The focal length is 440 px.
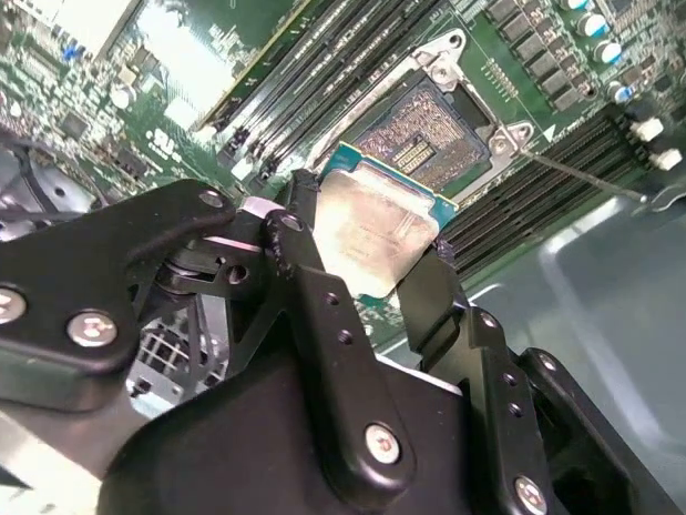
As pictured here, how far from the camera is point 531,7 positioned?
7.21 inches

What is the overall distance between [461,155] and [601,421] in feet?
0.484

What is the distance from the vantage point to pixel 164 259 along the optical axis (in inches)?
3.43

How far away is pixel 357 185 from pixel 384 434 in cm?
8.6

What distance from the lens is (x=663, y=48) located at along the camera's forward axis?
7.54 inches

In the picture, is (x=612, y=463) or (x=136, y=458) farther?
(x=612, y=463)

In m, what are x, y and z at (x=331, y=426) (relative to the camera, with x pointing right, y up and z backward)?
(-0.002, -0.024, -0.062)

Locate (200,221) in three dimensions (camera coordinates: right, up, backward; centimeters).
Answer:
(-3.1, 0.8, -9.4)

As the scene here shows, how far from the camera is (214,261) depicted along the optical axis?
0.330 feet

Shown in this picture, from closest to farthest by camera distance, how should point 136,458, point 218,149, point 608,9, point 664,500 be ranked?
point 136,458 < point 664,500 < point 608,9 < point 218,149

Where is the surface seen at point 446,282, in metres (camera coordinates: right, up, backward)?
(0.031, -0.008, -0.135)

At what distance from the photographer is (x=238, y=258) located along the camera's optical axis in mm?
103

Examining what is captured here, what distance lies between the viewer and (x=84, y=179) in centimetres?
23.6

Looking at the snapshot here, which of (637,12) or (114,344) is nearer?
(114,344)

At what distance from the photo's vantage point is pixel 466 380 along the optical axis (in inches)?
3.89

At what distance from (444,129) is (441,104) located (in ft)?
0.038

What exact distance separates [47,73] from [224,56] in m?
0.087

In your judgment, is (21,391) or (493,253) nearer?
(21,391)

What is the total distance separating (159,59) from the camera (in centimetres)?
20.0

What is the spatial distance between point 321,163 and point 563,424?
0.528 ft

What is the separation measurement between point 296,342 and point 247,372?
11 millimetres

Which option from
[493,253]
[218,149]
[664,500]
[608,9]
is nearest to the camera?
[664,500]

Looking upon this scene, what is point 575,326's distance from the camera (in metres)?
0.205
